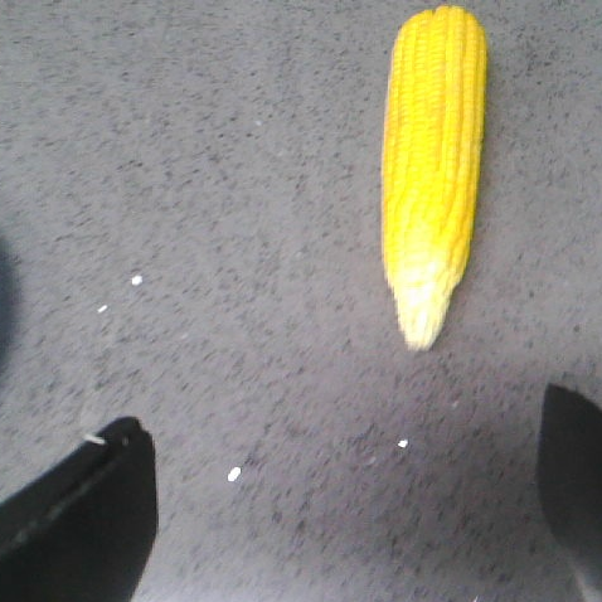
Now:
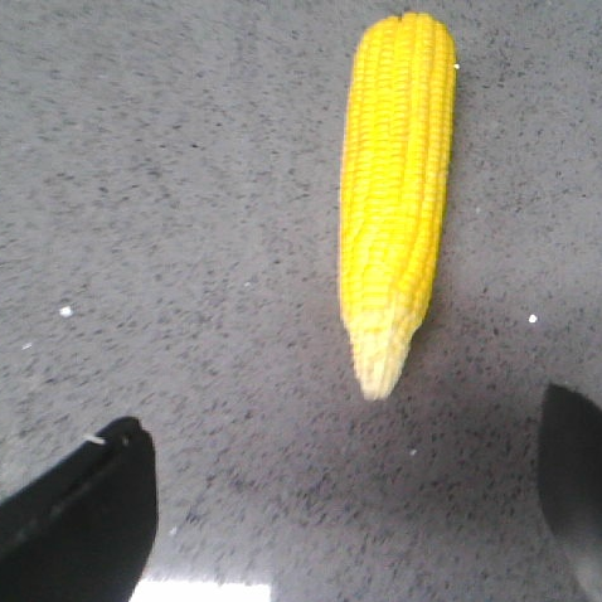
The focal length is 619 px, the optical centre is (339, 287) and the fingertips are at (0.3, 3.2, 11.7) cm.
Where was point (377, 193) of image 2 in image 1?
[416, 162]
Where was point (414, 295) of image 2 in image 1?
[453, 251]
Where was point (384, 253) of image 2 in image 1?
[424, 214]
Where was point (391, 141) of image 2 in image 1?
[428, 116]
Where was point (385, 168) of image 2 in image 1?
[423, 140]
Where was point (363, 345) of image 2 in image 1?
[406, 299]
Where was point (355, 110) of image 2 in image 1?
[395, 92]
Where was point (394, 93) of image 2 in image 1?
[430, 74]
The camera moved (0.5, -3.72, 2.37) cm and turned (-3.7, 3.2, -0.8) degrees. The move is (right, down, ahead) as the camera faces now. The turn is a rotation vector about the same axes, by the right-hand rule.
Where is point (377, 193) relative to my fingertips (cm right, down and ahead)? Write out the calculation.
In image 1: (416, 162)
Lens distortion: small
Without the rotation = (416, 162) rotated by (3.7, -3.2, 0.8) degrees = (384, 121)
Shift in y = 121 - 193 = -72 px
Pixels from centre = 121 - 287 = -166 px
Depth = (focal length * move down - pixels from centre * move ahead) / shift = (619 * (-3.72) - (-166) * 2.37) / (-72) = (-2302.68 - (-393.42)) / (-72) = -1909.26 / (-72) = 26.5 cm
Right of the camera = (x - centre x) * depth / focal length = (377 - 339) * 26.5 / 619 = 1.6 cm
Down from the camera = (y - centre y) * depth / focal length = (193 - 287) * 26.5 / 619 = -4.0 cm
From the fingertips = (right, down, depth) - fingertips = (1.6, -4.0, 26.5) - (0.3, 3.2, 11.7) = (1.3, -7.2, 14.8) cm
Would the fingertips close on that exact spot? no
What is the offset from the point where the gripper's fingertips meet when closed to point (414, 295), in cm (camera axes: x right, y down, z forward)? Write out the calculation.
In image 1: (453, 251)
Lens distortion: small
Without the rotation = (453, 251) rotated by (3.7, -3.2, 0.8) degrees = (419, 213)
Shift in y = 213 - 295 = -82 px
Pixels from centre = 213 - 287 = -74 px
Depth = (focal length * move down - pixels from centre * move ahead) / shift = (619 * (-3.72) - (-74) * 2.37) / (-82) = (-2302.68 - (-175.38)) / (-82) = -2127.3 / (-82) = 25.9 cm
Right of the camera = (x - centre x) * depth / focal length = (414 - 339) * 25.9 / 619 = 3.1 cm
Down from the camera = (y - centre y) * depth / focal length = (295 - 287) * 25.9 / 619 = 0.3 cm
From the fingertips = (right, down, depth) - fingertips = (3.1, 0.3, 25.9) - (0.3, 3.2, 11.7) = (2.8, -2.9, 14.2) cm
Would the fingertips close on that exact spot? no
